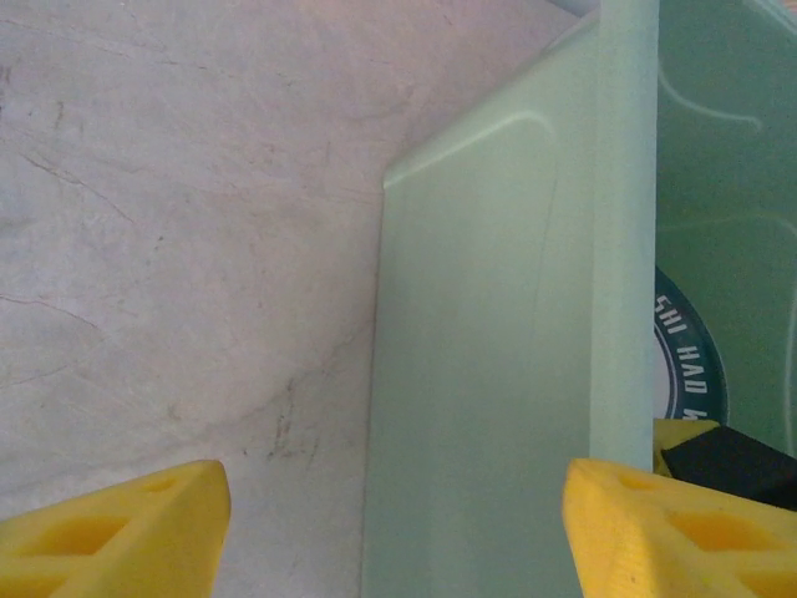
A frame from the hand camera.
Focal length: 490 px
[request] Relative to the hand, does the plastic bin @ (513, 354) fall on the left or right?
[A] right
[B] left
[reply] A
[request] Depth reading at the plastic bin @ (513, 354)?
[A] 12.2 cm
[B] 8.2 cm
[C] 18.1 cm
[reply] C
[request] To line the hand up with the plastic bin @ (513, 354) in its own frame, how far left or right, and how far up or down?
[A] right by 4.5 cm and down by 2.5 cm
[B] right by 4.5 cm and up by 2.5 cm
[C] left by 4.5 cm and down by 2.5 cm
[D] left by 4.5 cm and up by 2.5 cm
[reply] A
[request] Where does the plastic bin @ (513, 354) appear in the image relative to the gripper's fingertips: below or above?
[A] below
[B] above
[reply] B
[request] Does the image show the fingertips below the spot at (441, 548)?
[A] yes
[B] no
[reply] B
